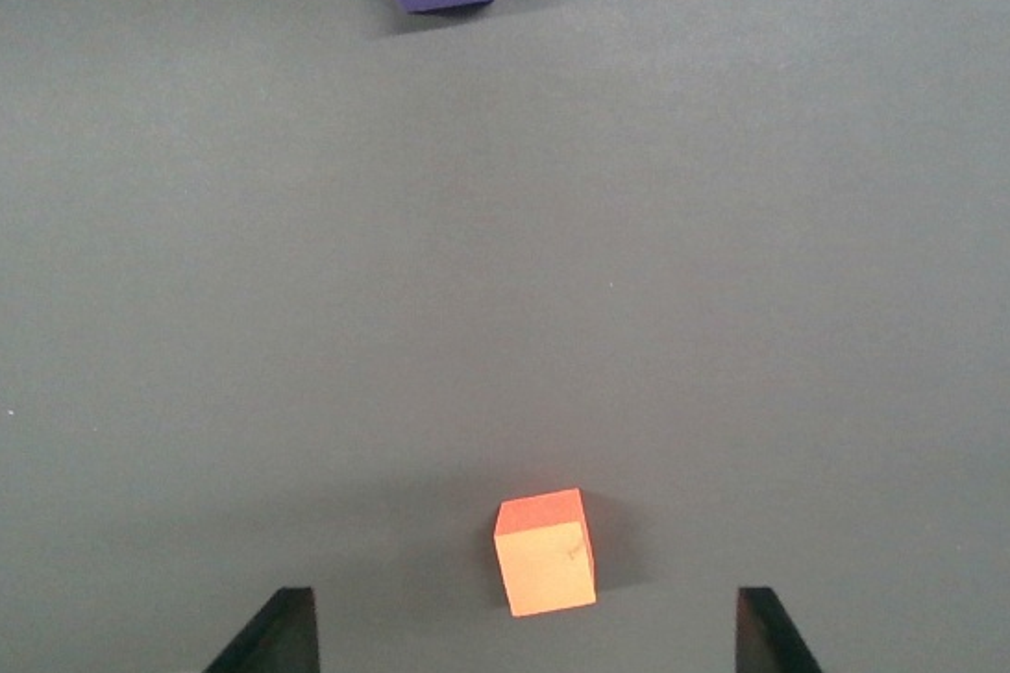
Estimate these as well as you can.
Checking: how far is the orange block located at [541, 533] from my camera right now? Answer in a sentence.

The camera sees the orange block located at [541, 533] at a depth of 49.0 cm.

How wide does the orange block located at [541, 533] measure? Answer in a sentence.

For the orange block located at [541, 533], the width is 6.2 cm.

